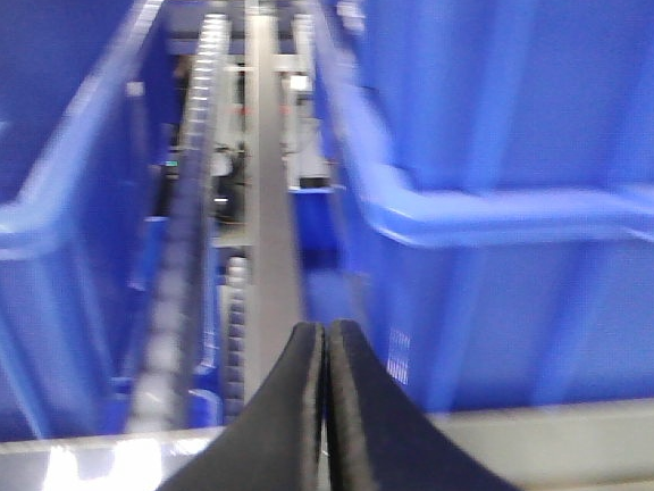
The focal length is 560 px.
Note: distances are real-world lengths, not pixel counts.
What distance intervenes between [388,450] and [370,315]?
0.973ft

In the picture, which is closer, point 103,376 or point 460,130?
point 460,130

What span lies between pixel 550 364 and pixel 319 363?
0.936ft

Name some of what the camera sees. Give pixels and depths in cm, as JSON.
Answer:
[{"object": "roller track", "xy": [190, 254], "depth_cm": 50.1}]

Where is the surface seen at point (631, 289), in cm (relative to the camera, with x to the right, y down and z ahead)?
(16.6, 2.4, 31.1)

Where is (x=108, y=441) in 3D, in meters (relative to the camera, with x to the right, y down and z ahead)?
(-0.126, 0.113, 0.330)

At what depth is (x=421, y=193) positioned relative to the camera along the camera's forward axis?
267 millimetres

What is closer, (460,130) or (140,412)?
(460,130)

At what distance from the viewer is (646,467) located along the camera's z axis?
386 mm

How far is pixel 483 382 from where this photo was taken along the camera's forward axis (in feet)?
1.136

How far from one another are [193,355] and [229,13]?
3.076 ft

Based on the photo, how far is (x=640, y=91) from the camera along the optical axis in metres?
0.253

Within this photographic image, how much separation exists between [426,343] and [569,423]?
118mm

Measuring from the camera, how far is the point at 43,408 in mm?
322

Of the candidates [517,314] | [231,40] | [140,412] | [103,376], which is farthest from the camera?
[231,40]

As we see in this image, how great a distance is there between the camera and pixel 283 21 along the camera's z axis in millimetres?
1180

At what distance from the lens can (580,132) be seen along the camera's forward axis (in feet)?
0.868

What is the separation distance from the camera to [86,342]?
0.322m
